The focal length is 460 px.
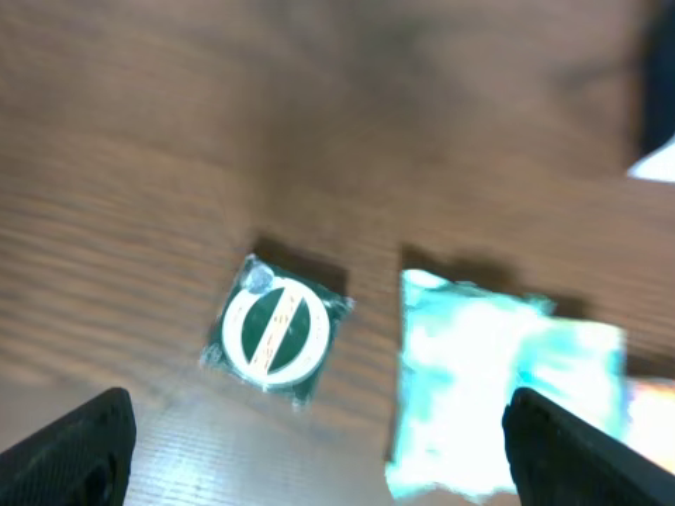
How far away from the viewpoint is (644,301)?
0.978 feet

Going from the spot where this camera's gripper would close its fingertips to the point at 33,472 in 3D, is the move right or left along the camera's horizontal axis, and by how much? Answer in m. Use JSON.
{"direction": "left", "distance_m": 0.037}

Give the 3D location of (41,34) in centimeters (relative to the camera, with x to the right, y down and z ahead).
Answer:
(-17.4, -12.9, 25.8)

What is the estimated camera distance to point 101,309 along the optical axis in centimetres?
24.9

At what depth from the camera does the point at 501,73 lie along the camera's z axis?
298mm

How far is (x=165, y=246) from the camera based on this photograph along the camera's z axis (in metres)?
0.26

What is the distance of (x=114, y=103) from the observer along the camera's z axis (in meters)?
0.26

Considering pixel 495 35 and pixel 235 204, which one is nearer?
pixel 235 204

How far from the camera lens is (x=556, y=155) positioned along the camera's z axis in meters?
0.30

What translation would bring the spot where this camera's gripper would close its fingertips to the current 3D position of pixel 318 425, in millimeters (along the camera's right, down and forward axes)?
(-6, 65, 166)

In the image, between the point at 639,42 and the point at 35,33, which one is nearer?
the point at 35,33

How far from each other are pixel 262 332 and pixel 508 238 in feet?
0.53

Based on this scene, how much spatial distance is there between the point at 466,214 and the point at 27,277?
25.8cm

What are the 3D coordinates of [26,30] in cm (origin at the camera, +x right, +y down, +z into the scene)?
(-18.3, -13.1, 25.7)

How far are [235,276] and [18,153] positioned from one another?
142mm

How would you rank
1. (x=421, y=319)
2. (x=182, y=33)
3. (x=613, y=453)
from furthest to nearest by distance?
1. (x=182, y=33)
2. (x=421, y=319)
3. (x=613, y=453)

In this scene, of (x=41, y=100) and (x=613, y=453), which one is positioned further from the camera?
(x=41, y=100)

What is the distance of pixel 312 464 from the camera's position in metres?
0.26

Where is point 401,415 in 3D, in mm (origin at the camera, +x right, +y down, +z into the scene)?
(36, 93, 262)

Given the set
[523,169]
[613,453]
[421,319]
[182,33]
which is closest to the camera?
[613,453]

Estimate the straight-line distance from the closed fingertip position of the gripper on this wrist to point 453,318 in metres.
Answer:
0.16

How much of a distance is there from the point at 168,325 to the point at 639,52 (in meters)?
0.35

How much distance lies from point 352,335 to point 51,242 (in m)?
0.18

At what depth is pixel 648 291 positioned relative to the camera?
299 mm

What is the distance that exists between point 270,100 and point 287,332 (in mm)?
139

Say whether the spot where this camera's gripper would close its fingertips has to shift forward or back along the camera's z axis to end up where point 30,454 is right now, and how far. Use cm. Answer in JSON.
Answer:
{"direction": "back", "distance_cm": 3.2}

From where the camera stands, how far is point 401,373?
0.881 ft
